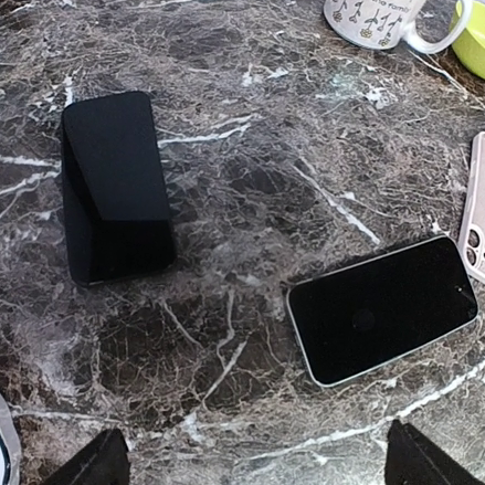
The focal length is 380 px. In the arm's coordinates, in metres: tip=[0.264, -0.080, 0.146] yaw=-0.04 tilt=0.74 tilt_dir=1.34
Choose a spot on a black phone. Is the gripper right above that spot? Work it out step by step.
Black phone: at (382, 309)
Where the gripper would land: (219, 404)
Offset right in the picture ≈ 0.110 m
Offset up in the picture ≈ 0.058 m
Picture right, in the arm's axes = (cos(yaw), sin(yaw)) = (cos(-0.04), sin(-0.04)) = (0.999, -0.040)
Picture up, in the arm's axes = (-sin(yaw), cos(yaw)) = (0.040, 0.999)
Move = offset right * picture right + offset up * picture up = 0.110 * (0.999, -0.040) + 0.058 * (0.040, 0.999) = (0.112, 0.054) m
Target = tip + move = (0.264, -0.080) + (0.112, 0.054) = (0.376, -0.026) m
Length of the move = sqrt(0.112^2 + 0.054^2) = 0.124 m
Lined up (within 0.02 m)? 0.124 >= 0.02, so no
